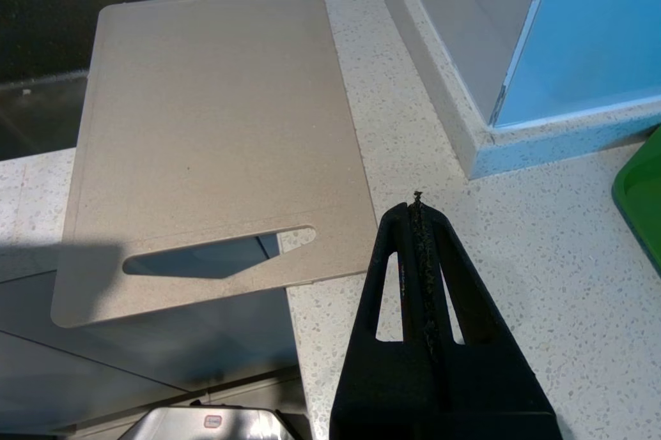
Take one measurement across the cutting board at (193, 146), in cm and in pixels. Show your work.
Actual span ≈ 25.1 cm
Opposite edges: (73, 169), (350, 118)
Span in pixels = √((350 - 73)² + (169 - 118)²) = 282 px
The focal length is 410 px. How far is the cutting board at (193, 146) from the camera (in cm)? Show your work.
Depth = focal length × actual span / span in pixels = 410 × 25.1 / 282 = 36.5 cm
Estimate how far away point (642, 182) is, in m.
0.358
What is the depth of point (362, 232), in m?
0.335
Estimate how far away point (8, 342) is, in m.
0.505
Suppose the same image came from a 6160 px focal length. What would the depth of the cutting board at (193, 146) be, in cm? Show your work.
Depth = focal length × actual span / span in pixels = 6160 × 25.1 / 282 = 548.3 cm
